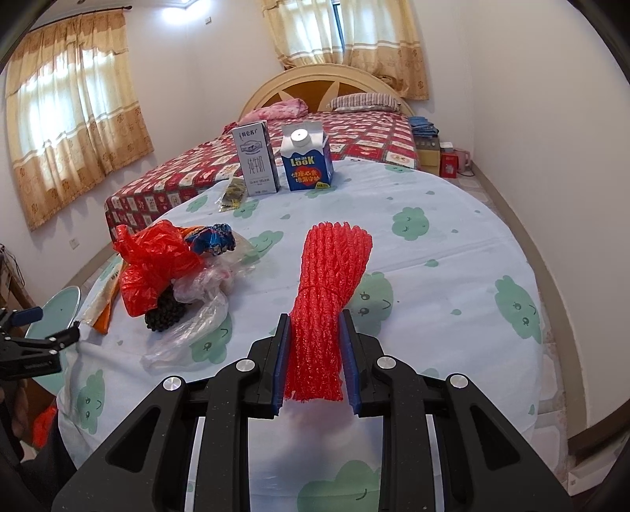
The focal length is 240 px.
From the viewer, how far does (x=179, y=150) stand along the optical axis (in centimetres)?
237.7

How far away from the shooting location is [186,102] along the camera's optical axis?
2238mm

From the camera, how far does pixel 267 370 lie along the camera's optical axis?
0.075 m

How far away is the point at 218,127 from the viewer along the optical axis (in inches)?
105.07

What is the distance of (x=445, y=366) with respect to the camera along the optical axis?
124mm

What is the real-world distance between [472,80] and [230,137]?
2300 millimetres

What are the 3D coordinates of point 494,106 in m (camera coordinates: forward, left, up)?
(1.194, -1.412, 1.173)

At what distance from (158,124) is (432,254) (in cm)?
294.2

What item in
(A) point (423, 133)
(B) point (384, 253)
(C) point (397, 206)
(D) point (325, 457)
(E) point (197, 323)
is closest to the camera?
(D) point (325, 457)

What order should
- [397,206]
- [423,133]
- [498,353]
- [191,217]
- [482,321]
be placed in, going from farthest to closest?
[423,133], [191,217], [397,206], [482,321], [498,353]

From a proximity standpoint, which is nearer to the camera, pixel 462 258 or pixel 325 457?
pixel 325 457

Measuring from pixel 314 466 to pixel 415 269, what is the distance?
17.4 centimetres

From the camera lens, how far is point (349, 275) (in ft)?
0.454

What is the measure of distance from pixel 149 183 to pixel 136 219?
24.0cm

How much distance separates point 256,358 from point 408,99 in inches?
101.43

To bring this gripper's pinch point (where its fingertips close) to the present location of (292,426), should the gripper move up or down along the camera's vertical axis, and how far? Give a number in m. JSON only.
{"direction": "down", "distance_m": 0.058}

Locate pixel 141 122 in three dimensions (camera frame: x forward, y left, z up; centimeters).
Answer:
(174.2, 175.1, 140.1)

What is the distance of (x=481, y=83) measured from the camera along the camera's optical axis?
4.207 ft

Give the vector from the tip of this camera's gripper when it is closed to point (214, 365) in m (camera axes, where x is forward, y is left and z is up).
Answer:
(0.031, 0.075, -0.044)

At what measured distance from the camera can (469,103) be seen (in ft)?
5.350

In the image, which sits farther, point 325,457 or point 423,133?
point 423,133

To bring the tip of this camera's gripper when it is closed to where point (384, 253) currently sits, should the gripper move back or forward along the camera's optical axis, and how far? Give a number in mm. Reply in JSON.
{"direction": "forward", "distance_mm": 102}

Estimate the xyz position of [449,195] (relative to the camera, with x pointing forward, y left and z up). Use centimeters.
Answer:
(29.9, -19.7, 8.9)

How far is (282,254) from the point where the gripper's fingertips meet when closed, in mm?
143

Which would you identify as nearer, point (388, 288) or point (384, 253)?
point (388, 288)

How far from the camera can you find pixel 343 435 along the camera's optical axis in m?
0.105

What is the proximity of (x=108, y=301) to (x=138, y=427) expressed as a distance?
0.922 ft
